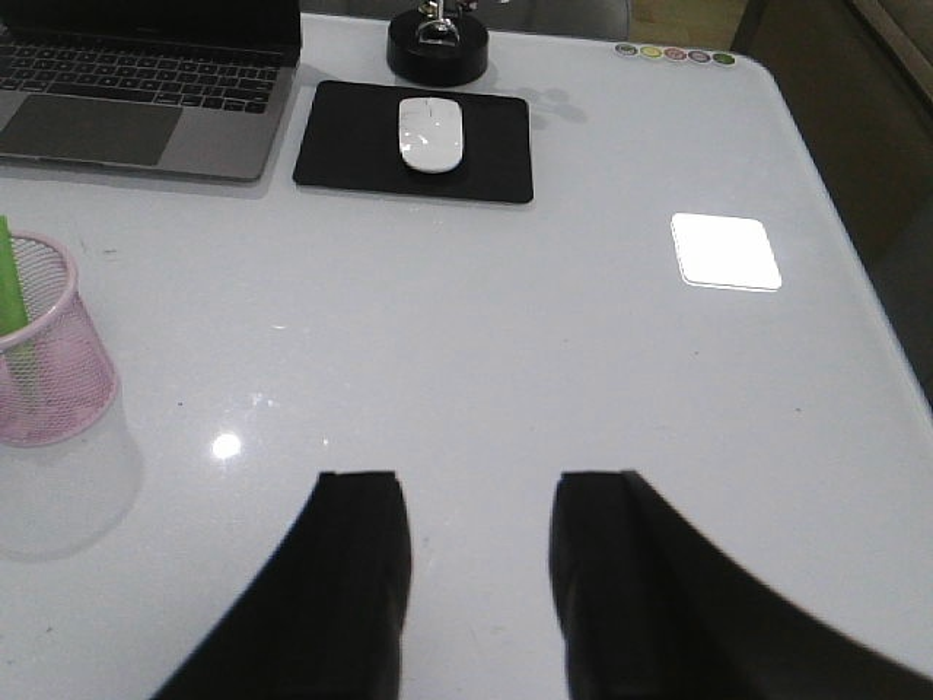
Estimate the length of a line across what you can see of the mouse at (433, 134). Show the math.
Real size ≈ 5.7 cm
Opposite edges: (398, 134), (462, 134)
Size in pixels = 462 - 398 = 64 px
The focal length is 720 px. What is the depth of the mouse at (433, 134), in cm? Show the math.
Distance = focal length × real size / size in pixels = 720 × 5.7 / 64 = 64.1 cm
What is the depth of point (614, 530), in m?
0.098
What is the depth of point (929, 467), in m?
0.486
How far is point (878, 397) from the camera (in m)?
0.520
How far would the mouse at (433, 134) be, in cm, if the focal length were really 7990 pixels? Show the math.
Distance = focal length × real size / size in pixels = 7990 × 5.7 / 64 = 711.6 cm
